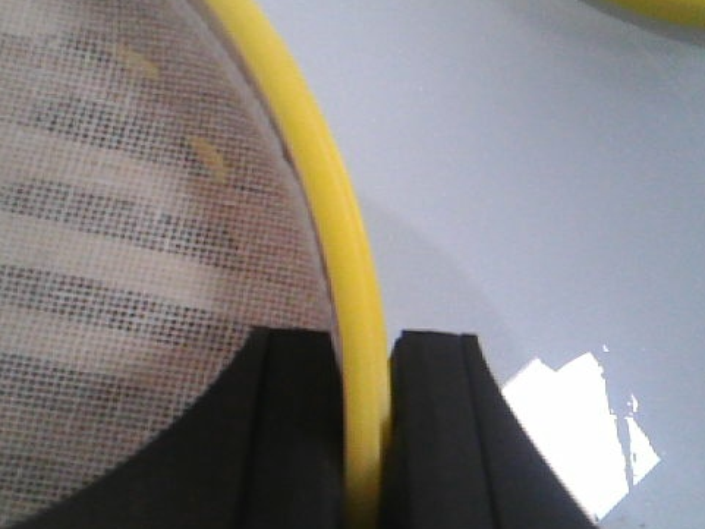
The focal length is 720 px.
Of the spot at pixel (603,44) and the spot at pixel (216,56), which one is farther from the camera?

The spot at pixel (603,44)

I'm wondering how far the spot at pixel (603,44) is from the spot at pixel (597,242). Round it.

Approximately 7 centimetres

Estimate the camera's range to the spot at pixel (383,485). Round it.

Approximately 9 centimetres

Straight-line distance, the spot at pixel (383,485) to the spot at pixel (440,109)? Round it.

Approximately 18 centimetres

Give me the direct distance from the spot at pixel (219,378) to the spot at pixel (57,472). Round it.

Approximately 5 centimetres

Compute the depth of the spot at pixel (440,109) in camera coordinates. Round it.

Approximately 25 centimetres

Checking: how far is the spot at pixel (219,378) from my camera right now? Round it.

Approximately 10 centimetres

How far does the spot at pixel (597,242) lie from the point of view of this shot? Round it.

Approximately 24 centimetres

